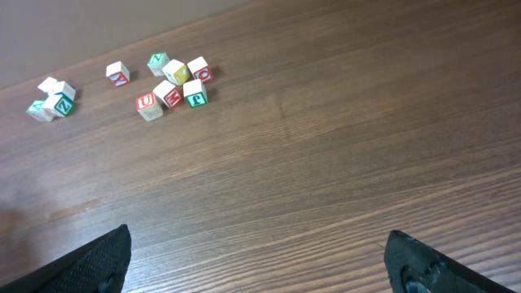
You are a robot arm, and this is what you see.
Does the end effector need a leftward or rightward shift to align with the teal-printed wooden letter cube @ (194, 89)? Left, judging by the image.
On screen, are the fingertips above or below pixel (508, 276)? In the photo, the fingertips are above pixel (508, 276).
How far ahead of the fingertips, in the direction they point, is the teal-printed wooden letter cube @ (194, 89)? Roughly 0.346 meters ahead of the tips.
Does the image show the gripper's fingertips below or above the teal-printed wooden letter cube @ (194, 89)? In the image, the gripper's fingertips are below the teal-printed wooden letter cube @ (194, 89).
